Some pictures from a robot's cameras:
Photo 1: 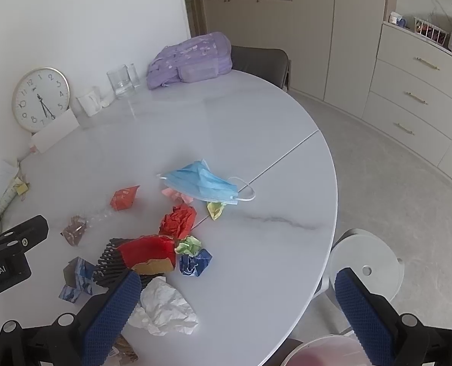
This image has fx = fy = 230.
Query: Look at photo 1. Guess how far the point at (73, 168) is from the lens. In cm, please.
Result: 58.2
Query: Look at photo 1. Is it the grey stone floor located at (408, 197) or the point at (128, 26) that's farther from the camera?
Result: grey stone floor located at (408, 197)
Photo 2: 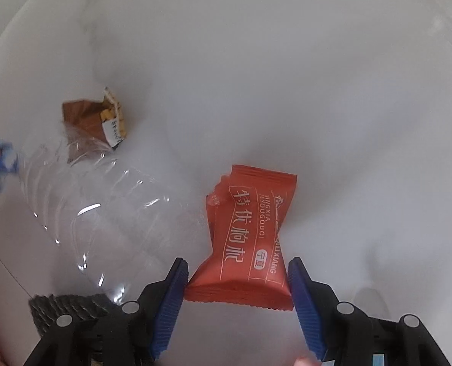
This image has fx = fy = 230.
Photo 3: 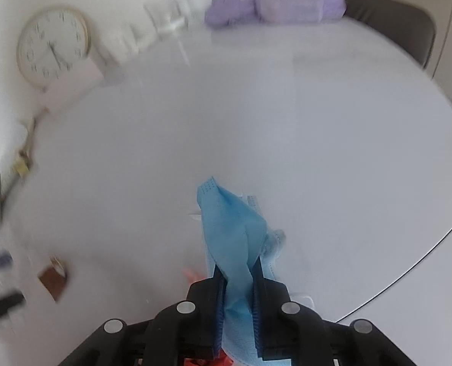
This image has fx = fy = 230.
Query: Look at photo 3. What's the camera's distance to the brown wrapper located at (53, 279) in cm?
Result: 24.4
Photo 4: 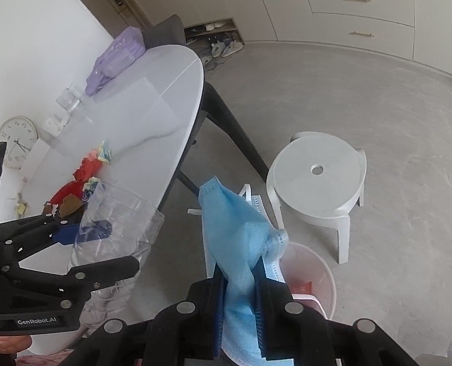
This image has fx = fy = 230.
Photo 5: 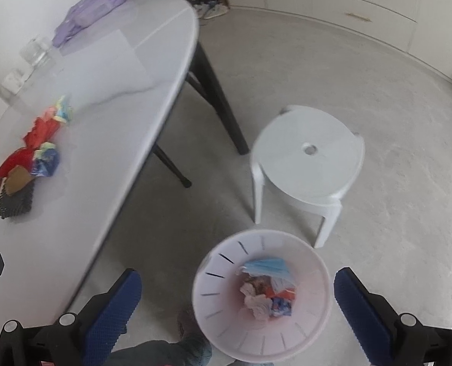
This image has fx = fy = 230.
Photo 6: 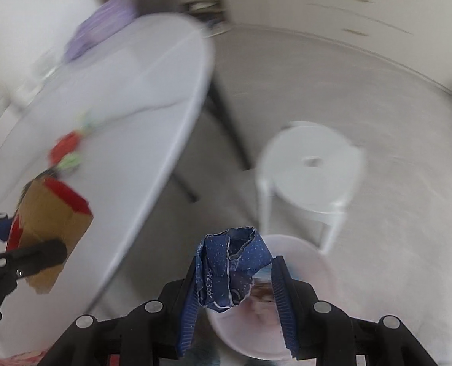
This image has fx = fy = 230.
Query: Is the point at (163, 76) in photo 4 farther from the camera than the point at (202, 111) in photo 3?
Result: yep
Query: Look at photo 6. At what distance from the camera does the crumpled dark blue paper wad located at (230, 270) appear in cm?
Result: 9.4
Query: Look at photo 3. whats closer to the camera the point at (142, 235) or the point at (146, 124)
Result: point at (142, 235)
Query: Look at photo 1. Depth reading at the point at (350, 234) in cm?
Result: 69.7
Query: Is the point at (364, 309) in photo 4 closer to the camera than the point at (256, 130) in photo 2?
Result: nope
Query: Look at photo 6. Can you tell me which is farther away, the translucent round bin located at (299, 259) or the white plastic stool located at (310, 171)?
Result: white plastic stool
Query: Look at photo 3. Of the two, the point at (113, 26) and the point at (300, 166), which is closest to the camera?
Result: point at (300, 166)
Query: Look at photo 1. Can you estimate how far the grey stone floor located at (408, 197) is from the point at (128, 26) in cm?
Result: 185.9
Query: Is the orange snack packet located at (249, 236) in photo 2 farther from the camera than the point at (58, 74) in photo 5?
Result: nope
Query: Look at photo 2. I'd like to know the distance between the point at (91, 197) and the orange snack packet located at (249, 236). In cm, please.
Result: 13.5
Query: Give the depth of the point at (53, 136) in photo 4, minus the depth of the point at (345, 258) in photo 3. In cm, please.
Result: 70.8
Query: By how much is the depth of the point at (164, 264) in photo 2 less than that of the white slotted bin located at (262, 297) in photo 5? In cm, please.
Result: 39.6
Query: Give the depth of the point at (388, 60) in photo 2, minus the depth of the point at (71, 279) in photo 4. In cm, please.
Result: 3.6
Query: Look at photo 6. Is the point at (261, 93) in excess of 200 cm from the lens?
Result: nope
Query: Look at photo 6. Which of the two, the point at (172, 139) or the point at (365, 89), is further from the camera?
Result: point at (365, 89)
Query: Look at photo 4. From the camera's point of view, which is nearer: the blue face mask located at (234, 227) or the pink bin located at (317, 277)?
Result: blue face mask
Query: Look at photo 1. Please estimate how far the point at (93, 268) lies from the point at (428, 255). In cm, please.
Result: 158.8
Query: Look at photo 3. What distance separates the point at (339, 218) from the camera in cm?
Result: 21.3
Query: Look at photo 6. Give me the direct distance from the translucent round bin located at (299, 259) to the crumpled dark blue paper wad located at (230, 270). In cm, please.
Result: 44.3
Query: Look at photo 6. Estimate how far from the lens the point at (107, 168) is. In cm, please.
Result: 33.5
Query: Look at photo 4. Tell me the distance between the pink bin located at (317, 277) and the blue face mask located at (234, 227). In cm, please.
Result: 44.6
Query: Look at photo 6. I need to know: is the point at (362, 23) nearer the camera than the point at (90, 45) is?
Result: nope
